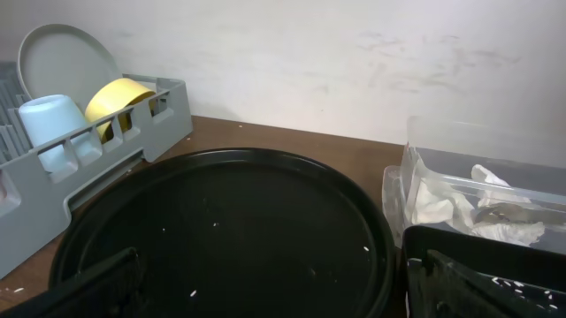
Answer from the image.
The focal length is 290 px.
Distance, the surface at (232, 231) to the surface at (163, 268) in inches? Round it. About 3 in.
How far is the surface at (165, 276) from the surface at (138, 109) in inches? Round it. About 11 in.
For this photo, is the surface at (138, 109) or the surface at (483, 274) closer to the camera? The surface at (483, 274).
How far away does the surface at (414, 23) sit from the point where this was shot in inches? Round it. About 19 in.
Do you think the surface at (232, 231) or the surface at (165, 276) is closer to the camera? The surface at (165, 276).
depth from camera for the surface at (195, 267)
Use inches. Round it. About 12 in.
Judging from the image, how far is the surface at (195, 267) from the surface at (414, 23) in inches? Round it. About 20 in.
